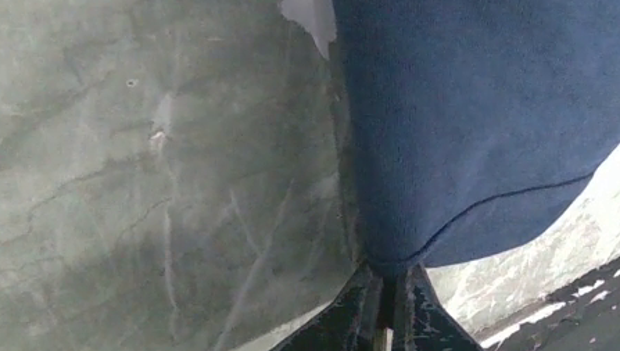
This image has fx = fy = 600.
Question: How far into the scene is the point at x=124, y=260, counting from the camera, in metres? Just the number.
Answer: 0.121

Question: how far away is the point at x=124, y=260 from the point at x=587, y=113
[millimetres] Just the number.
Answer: 118

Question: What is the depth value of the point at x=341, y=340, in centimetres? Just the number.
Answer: 9.0

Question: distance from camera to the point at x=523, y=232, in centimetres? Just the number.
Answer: 16.5

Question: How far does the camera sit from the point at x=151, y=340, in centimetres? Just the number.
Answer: 13.3

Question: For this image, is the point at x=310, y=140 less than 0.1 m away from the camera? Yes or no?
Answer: No

